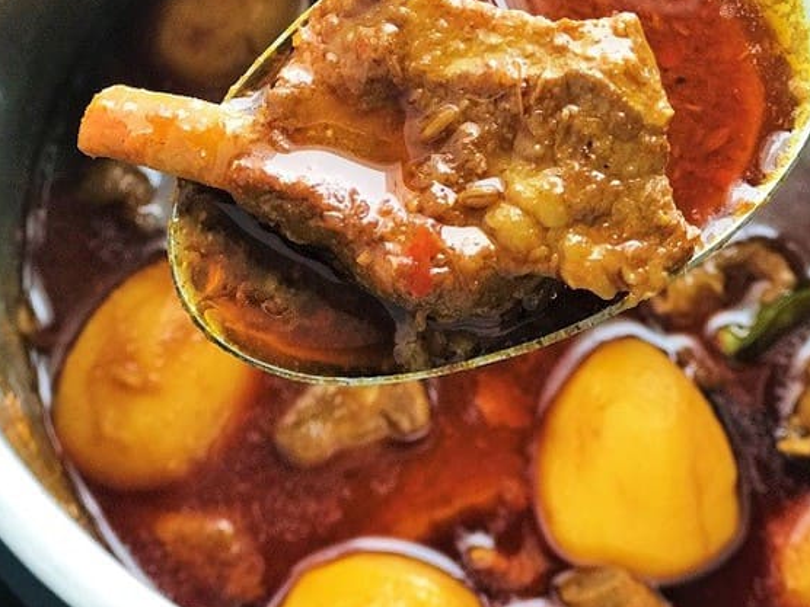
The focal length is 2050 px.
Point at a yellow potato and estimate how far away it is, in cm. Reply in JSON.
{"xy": [637, 467], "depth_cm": 35.2}
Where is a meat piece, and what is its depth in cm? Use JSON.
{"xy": [437, 139], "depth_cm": 30.4}
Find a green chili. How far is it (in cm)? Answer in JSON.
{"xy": [809, 303], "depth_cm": 37.1}
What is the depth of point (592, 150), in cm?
30.1
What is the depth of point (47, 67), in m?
0.38
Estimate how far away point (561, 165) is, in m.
0.30
